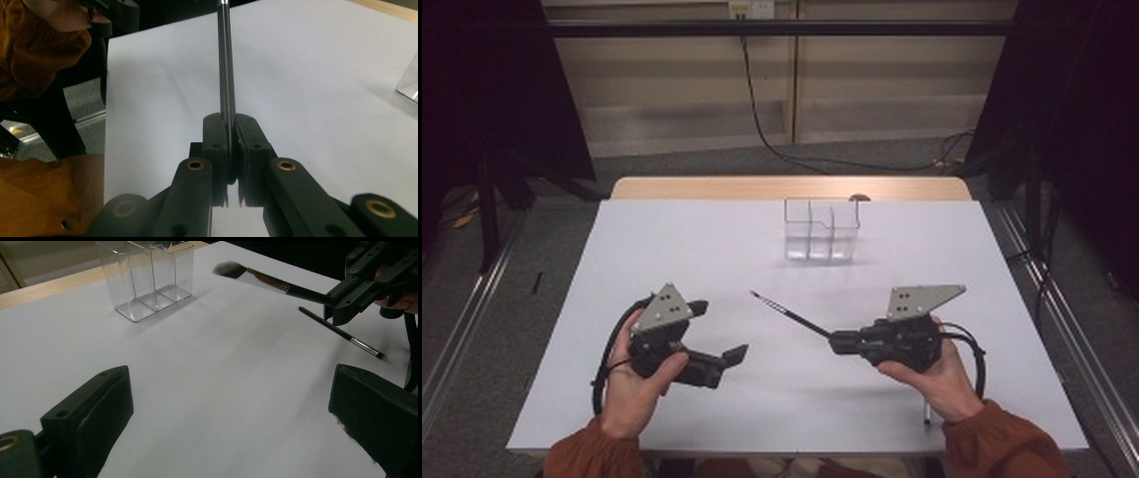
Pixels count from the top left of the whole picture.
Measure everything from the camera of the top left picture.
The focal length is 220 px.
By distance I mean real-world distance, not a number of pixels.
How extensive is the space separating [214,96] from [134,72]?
0.16 metres

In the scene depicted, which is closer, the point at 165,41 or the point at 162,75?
the point at 162,75

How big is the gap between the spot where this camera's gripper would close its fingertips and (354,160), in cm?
15.4

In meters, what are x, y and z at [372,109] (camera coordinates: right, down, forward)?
(0.181, -0.008, 0.234)

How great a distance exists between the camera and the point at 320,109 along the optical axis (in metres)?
0.25

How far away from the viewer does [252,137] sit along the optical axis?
0.08 meters

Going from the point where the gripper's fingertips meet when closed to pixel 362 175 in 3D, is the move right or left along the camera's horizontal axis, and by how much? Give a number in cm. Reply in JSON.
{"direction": "right", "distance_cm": 12.5}

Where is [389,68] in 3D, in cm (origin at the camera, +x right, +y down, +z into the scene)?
(23.6, -6.4, 27.7)

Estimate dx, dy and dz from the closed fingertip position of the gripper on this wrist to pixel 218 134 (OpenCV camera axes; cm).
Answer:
(-0.5, 0.0, -2.4)

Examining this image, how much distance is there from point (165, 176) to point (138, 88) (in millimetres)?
166

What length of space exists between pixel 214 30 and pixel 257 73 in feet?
0.58

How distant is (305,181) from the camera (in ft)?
0.20

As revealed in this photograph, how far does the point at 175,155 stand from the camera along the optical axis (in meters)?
0.23

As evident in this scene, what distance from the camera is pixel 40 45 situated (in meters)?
0.29

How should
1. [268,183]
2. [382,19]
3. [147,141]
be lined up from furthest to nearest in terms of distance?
[382,19], [147,141], [268,183]

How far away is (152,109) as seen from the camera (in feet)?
0.94

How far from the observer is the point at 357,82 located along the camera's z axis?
0.27 m

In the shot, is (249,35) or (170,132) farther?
(249,35)

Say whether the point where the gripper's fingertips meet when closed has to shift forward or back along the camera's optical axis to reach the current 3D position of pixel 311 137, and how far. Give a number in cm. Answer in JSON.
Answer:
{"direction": "forward", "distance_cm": 10.8}

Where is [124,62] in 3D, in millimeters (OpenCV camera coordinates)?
(-155, -101, 391)

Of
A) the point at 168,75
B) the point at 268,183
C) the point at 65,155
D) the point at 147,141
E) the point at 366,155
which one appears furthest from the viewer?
the point at 65,155

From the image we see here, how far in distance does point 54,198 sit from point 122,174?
0.13 m

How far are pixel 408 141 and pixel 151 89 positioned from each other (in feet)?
1.00

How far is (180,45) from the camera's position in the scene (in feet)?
1.32

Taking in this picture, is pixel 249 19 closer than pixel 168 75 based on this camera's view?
No

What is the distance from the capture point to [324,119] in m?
0.23

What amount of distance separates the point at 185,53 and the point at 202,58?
4.3cm
